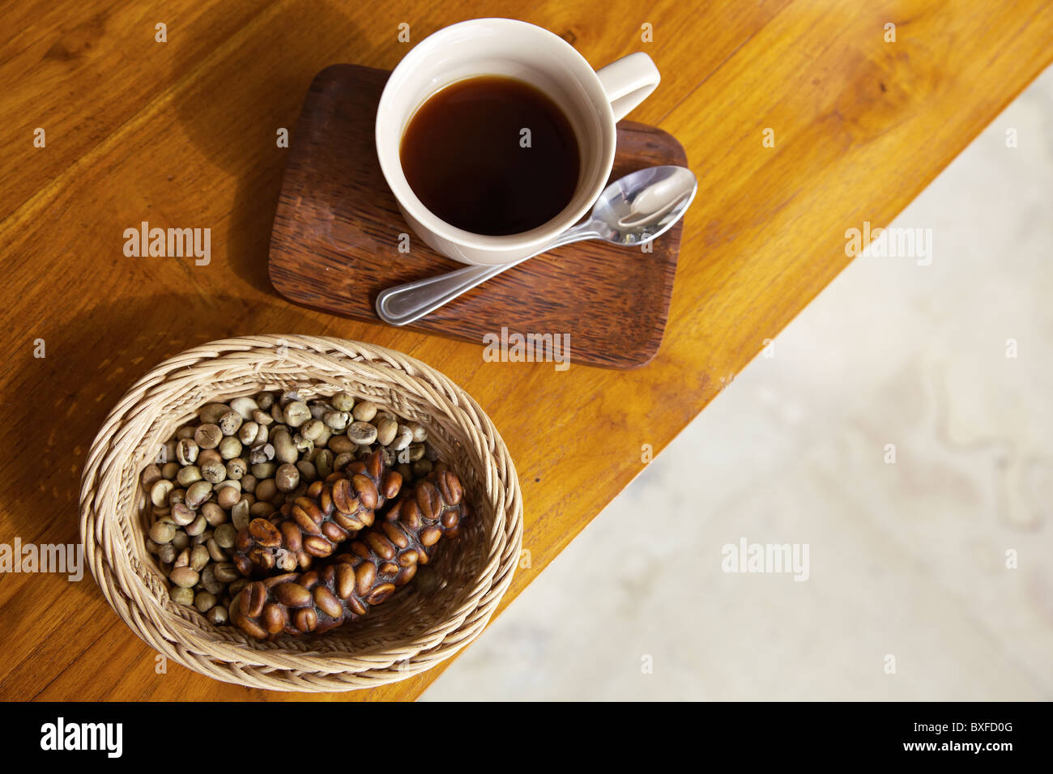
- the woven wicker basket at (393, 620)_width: 0.171 metres
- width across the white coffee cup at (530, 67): 0.109 metres
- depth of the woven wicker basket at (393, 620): 0.411 metres
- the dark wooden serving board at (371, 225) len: 0.170 metres
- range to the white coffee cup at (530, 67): 0.392 metres
